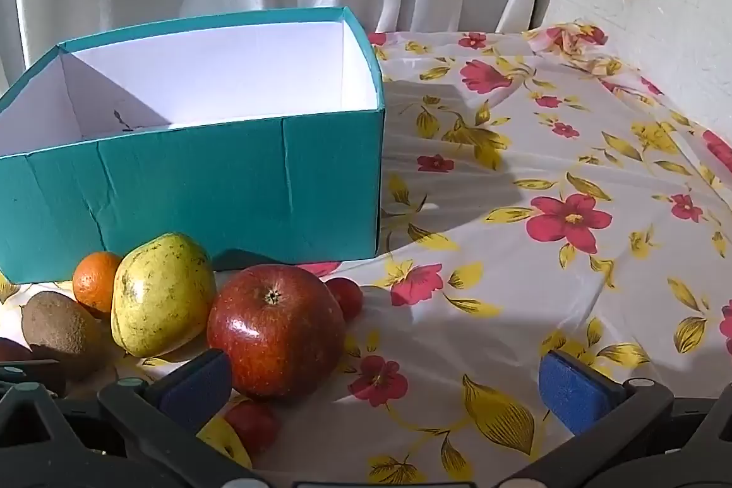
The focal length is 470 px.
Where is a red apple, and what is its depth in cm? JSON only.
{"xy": [277, 330], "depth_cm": 20.8}
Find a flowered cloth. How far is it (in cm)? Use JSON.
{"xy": [568, 220], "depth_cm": 35.7}
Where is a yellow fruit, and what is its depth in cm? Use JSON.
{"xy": [227, 441], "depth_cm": 17.9}
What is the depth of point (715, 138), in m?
0.446
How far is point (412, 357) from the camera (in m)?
0.260
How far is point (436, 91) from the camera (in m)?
0.497
